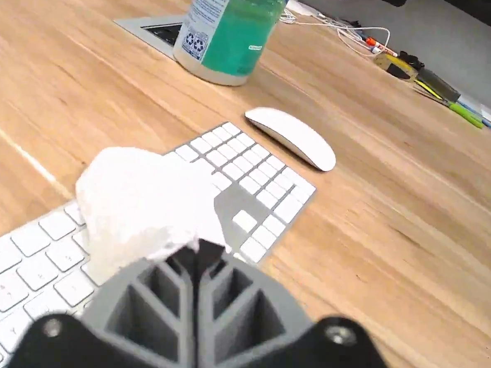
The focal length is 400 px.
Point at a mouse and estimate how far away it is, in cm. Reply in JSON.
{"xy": [279, 125], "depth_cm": 44.0}
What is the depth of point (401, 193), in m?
0.452
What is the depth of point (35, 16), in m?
0.475
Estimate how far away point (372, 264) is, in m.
0.327
